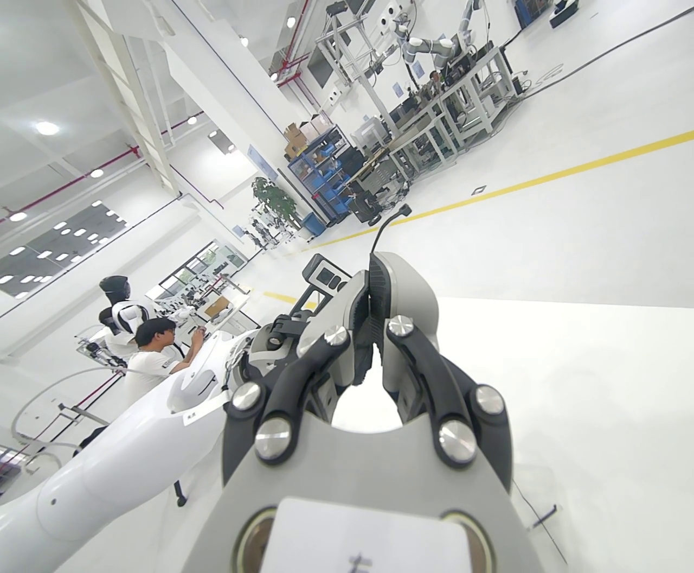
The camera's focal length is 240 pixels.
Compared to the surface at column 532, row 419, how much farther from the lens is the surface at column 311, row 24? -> 5.1 m
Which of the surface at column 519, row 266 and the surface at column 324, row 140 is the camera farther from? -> the surface at column 324, row 140
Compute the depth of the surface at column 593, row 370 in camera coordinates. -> 0.3 m
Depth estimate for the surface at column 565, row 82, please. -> 2.9 m
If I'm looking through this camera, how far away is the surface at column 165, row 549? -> 1.5 m
